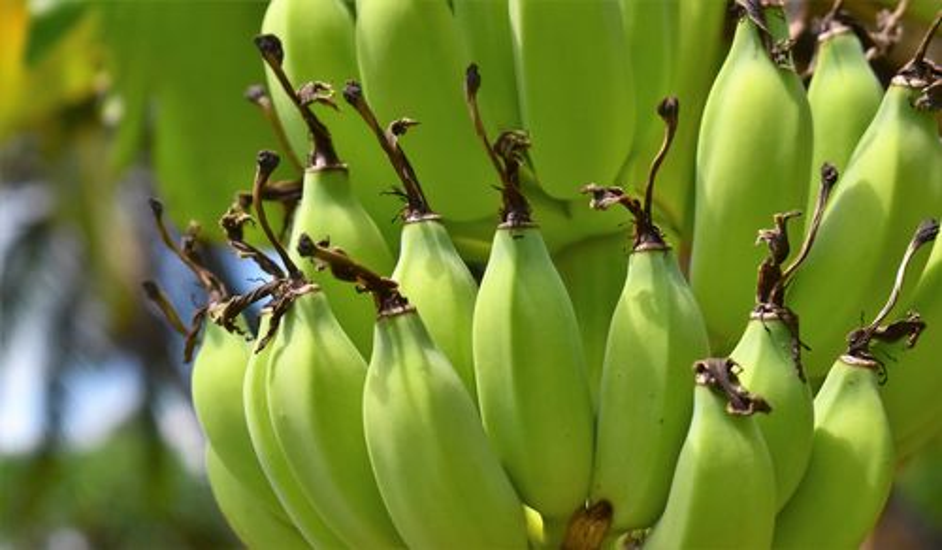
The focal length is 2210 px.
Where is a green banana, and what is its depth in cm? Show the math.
Location: (647, 366)
Edge pixels: (635, 528), (665, 98)
Apparent span = √((665 - 635)² + (528 - 98)²) = 431 px
Physical span ≈ 13.5 cm
Distance = focal length × physical span / apparent span = 2210 × 13.5 / 431 = 69.2 cm
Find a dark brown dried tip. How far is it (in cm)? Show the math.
Location: (502, 157)
Edge pixels: (470, 64), (526, 225)
Apparent span = √((526 - 470)² + (225 - 64)²) = 170 px
Physical span ≈ 5.3 cm
Distance = focal length × physical span / apparent span = 2210 × 5.3 / 170 = 68.9 cm
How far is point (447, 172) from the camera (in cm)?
75.4
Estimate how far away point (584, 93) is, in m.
0.731
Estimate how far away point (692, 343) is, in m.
0.689
